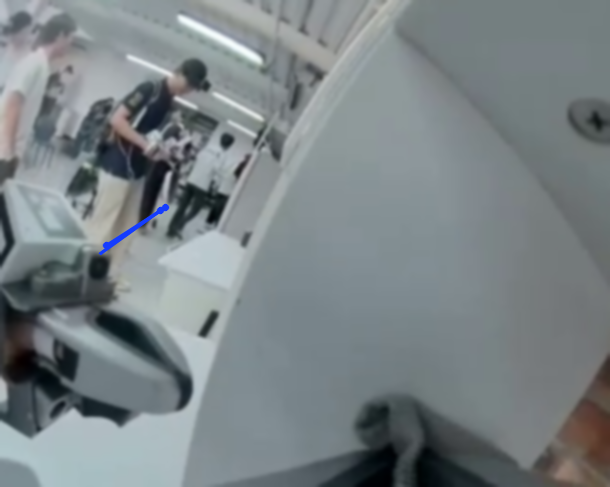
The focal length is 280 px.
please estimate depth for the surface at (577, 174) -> It's 59mm away.
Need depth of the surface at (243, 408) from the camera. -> The surface at (243, 408) sits about 81mm away.
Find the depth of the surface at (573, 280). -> It's roughly 87mm from the lens.
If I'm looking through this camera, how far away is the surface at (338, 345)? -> 81mm or so.
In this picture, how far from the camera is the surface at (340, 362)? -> 82mm.
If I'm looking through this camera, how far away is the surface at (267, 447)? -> About 84mm.
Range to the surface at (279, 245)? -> 76mm or so.
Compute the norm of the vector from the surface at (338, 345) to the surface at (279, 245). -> I get 34mm.
